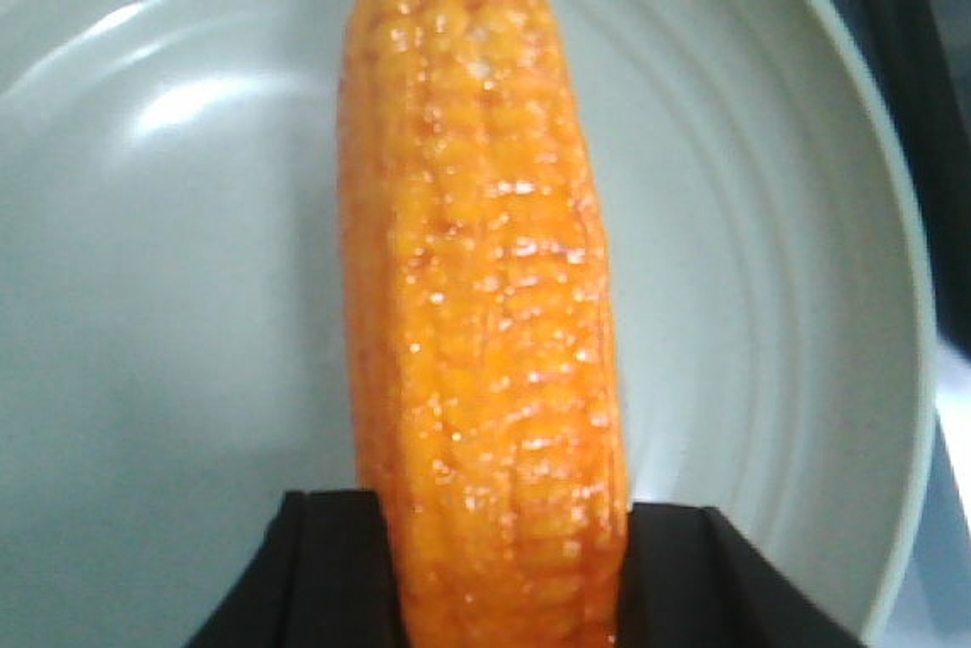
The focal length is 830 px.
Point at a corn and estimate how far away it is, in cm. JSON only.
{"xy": [482, 366], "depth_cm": 10.1}
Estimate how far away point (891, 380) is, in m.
0.139
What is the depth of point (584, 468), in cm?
10.3
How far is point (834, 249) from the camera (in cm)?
14.5
